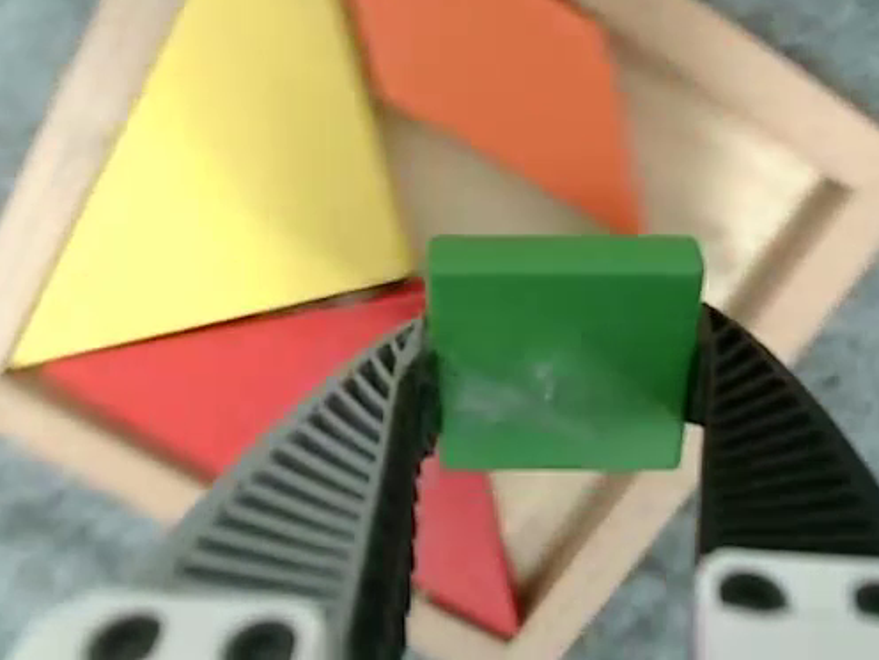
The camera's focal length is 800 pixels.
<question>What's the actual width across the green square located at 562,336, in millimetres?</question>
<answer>36 millimetres</answer>
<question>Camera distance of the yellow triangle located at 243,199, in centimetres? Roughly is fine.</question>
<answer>13 centimetres</answer>
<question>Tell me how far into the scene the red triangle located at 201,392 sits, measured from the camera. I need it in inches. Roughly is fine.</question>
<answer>5 inches</answer>
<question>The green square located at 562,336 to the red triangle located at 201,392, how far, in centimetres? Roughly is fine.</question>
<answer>7 centimetres</answer>
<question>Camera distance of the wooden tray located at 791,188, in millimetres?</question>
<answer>126 millimetres</answer>
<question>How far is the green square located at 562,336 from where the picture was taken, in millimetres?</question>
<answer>112 millimetres</answer>
